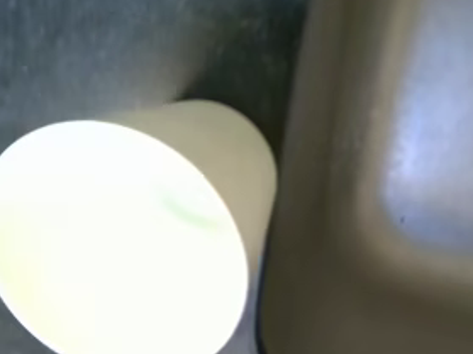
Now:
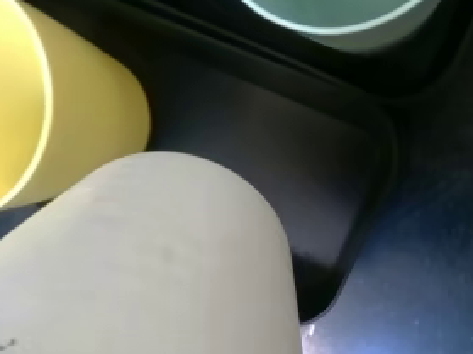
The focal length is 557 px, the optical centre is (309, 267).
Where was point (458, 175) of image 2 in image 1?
out of view
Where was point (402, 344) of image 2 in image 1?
out of view
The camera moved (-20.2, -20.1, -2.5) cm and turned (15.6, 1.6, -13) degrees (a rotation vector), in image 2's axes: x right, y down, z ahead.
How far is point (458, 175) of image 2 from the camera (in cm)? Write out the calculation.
In image 1: out of view, so can't triangulate
Depth ≈ 22.5 cm
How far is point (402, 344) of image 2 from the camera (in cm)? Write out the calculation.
In image 1: out of view, so can't triangulate
Depth ≈ 24.1 cm
